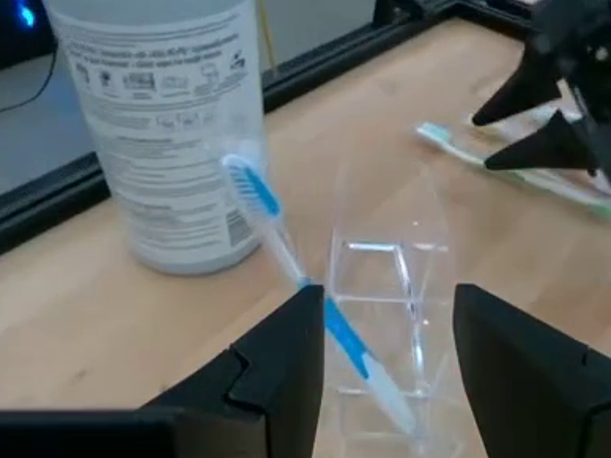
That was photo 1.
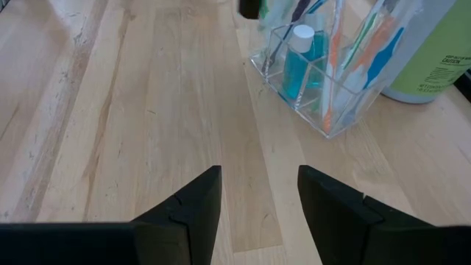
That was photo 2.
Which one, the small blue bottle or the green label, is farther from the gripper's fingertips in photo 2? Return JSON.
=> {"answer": "green label"}
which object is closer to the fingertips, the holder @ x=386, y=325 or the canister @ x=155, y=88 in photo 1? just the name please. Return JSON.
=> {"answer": "canister"}
